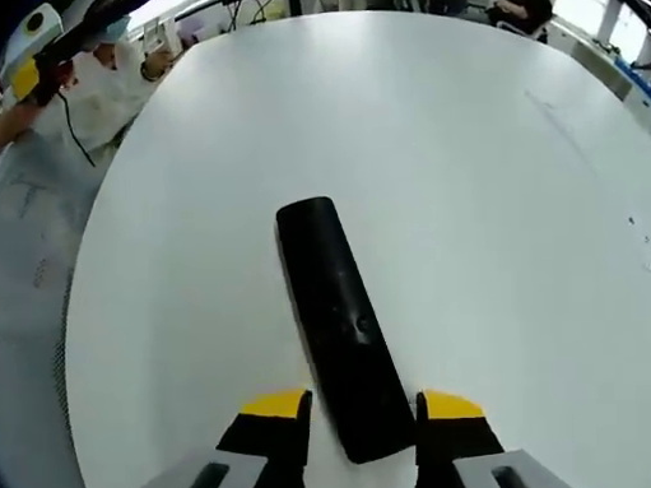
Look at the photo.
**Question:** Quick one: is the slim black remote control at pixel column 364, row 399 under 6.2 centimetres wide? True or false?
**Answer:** true

